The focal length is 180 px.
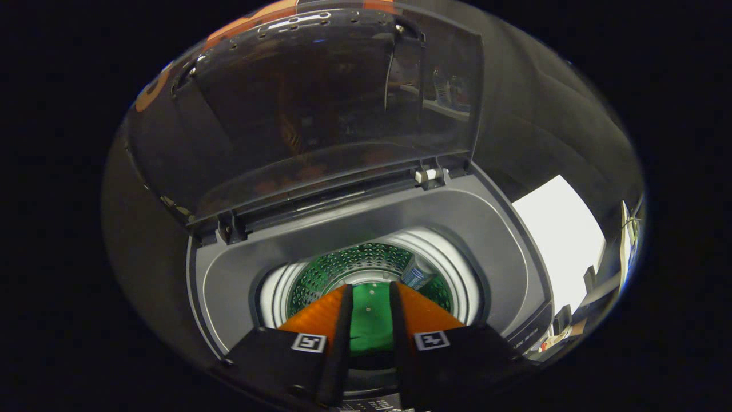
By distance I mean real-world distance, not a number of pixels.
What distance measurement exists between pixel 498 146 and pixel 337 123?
88.1 cm

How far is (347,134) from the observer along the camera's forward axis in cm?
19.4

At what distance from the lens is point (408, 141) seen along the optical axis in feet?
0.730

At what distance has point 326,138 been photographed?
0.624 ft

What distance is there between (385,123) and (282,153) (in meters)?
0.126

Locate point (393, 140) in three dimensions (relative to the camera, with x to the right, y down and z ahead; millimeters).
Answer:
(28, -100, 217)

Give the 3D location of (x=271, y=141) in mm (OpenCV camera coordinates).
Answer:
(-111, -87, 169)

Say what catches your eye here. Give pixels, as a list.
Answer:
- round drum (354, 263)
- control strip (532, 335)
- green garment (370, 320)
- washing machine (497, 229)

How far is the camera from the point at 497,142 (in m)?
0.683

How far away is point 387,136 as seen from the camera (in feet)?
0.691

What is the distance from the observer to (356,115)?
0.593 ft

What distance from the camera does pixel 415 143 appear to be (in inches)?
8.99

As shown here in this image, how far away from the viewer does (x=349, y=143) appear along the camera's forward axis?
20.3 centimetres
